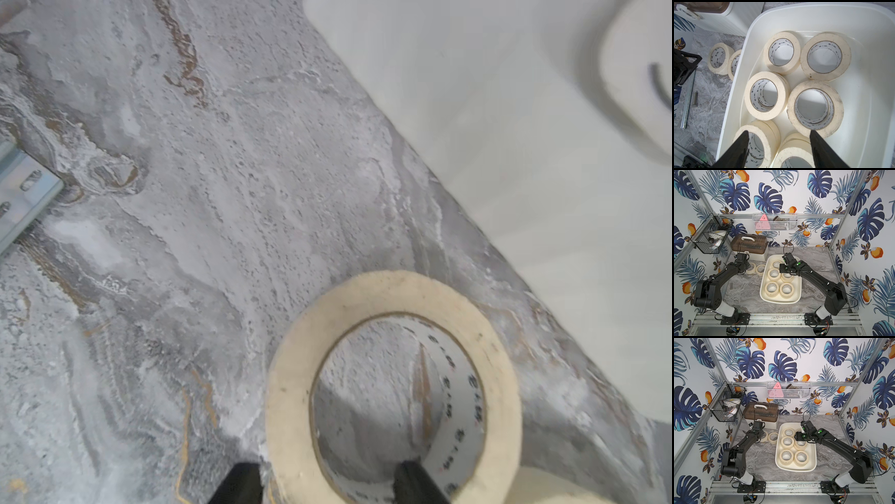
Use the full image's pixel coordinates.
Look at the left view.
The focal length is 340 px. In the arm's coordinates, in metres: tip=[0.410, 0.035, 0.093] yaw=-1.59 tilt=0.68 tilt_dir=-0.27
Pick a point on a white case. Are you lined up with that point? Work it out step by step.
White case: at (588, 239)
Where the gripper would land if lowered vertically: (306, 444)
Offset right in the picture ≈ 0.117 m
Offset up in the picture ≈ 0.077 m
Picture right, in the arm's axes = (cos(yaw), sin(yaw)) = (cos(-1.59), sin(-1.59)) = (-0.019, -1.000)
Picture up, in the arm's axes = (-sin(yaw), cos(yaw)) = (1.000, -0.019)
Move = offset right * picture right + offset up * picture up = 0.117 * (-0.019, -1.000) + 0.077 * (1.000, -0.019) = (0.075, -0.118) m
Target = tip + move = (0.410, 0.035) + (0.075, -0.118) = (0.485, -0.083) m
Distance to move = sqrt(0.075^2 + (-0.118)^2) = 0.140 m
Lined up (within 0.02 m)? 0.140 >= 0.02, so no
